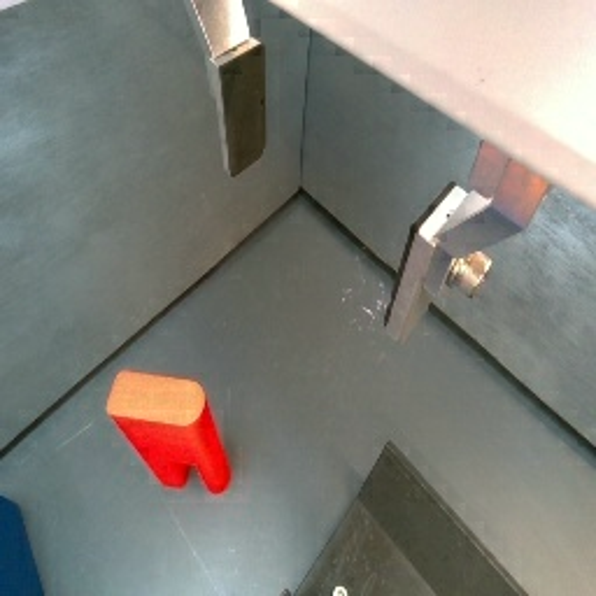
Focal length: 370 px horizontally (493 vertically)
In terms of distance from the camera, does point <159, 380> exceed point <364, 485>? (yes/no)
No
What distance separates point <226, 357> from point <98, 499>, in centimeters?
Straight-line distance, point <226, 357> to point <98, 499>: 12.5 centimetres.
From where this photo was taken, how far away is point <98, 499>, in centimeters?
The camera's distance to point <98, 499> comes out to 26.8 centimetres.
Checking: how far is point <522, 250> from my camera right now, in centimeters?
The camera's distance to point <522, 250> comes out to 28.9 centimetres.
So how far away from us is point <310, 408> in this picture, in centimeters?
Point <310, 408> sits 29.9 centimetres from the camera.
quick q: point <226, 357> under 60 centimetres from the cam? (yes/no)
Yes
